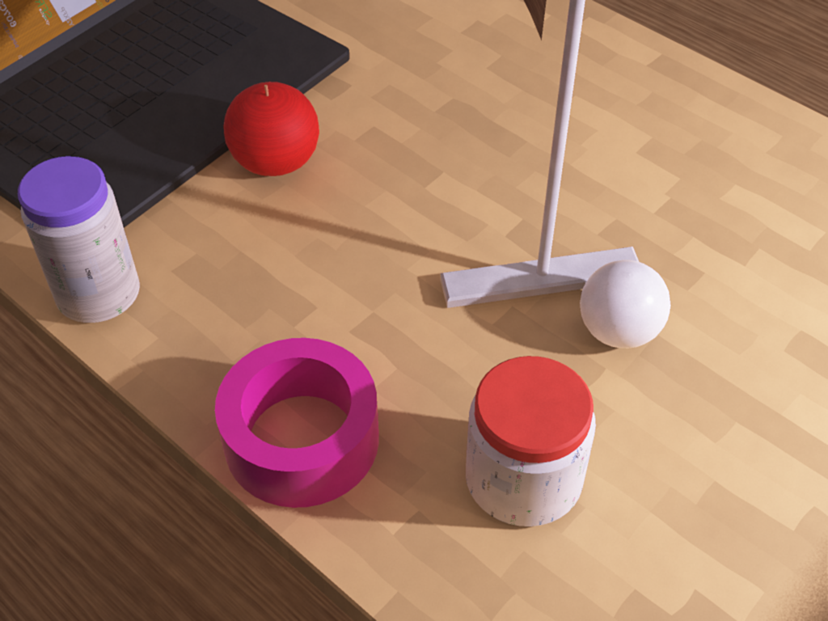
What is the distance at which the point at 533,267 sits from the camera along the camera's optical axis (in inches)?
35.32

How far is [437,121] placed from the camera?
1026 millimetres

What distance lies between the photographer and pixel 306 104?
0.947m

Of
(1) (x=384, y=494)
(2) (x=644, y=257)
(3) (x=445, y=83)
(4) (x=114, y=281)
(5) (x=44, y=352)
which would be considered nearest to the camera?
(1) (x=384, y=494)

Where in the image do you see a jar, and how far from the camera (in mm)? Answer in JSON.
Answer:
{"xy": [529, 441], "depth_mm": 695}

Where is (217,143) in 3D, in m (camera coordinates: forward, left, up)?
(0.991, 0.174, 0.148)

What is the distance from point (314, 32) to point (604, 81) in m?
0.284

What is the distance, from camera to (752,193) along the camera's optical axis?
3.168 feet

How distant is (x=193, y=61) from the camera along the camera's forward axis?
1064 millimetres

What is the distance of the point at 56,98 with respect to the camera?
102.9cm

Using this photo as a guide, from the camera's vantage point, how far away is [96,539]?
1.660 m

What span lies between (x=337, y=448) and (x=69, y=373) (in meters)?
1.221

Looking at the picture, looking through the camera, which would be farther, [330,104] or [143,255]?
[330,104]

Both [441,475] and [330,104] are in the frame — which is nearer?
[441,475]

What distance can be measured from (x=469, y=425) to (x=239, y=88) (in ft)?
1.517

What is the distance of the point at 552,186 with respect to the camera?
0.814 meters

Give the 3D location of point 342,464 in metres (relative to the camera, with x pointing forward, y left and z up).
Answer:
(0.750, 0.048, -0.103)

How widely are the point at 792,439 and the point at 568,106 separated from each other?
0.290 m
